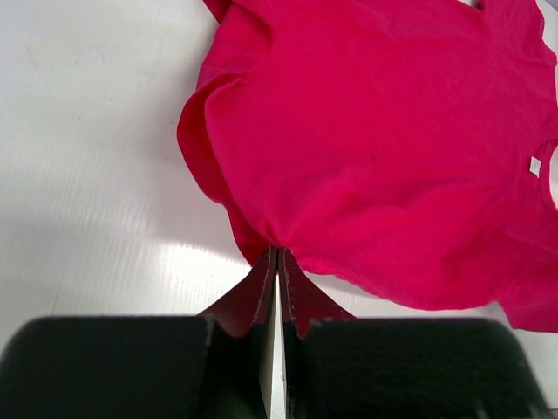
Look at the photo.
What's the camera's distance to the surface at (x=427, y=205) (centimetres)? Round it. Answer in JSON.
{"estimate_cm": 42}
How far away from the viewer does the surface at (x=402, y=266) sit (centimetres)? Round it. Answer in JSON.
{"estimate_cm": 41}
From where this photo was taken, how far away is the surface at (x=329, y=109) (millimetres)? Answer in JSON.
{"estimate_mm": 367}
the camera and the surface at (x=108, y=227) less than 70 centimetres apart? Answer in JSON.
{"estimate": true}
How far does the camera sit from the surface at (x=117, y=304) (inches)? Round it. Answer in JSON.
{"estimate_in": 11}
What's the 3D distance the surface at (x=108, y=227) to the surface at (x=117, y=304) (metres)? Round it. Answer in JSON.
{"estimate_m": 0.06}
